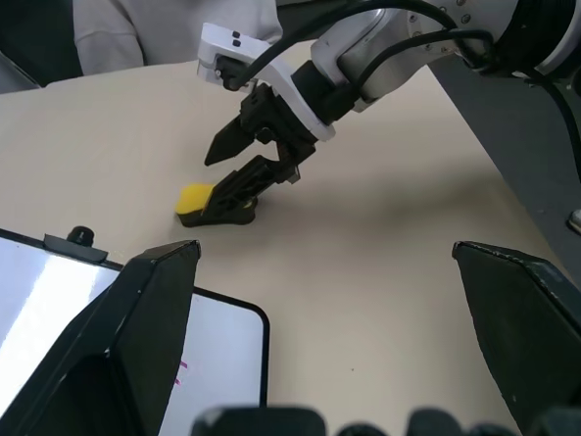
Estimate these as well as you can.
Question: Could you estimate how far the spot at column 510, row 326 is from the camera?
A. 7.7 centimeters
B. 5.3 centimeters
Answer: A

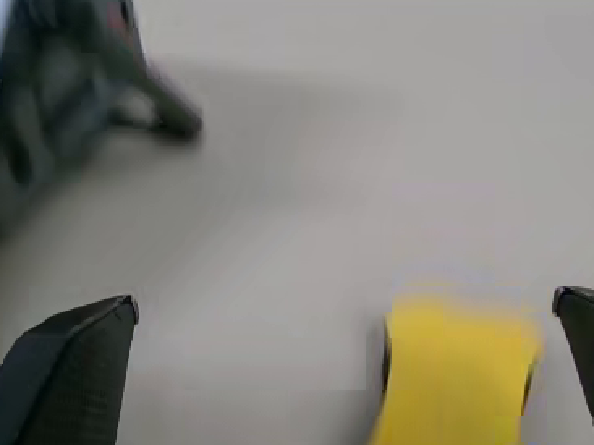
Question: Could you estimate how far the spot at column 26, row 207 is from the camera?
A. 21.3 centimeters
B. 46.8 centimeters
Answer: A

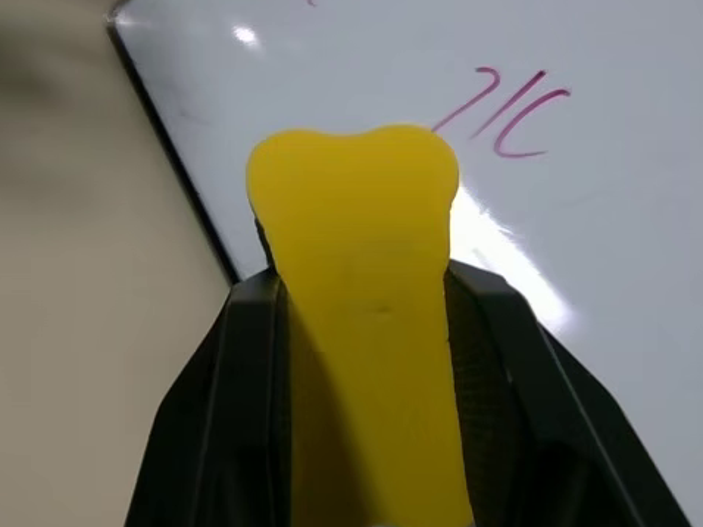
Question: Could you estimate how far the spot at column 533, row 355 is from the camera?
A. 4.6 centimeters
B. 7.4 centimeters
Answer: B

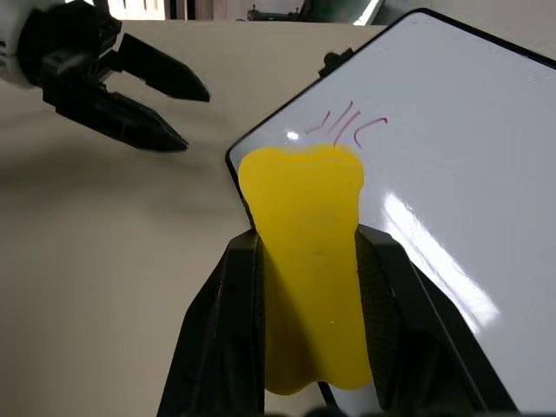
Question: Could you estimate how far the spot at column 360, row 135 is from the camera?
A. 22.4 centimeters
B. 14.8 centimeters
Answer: A

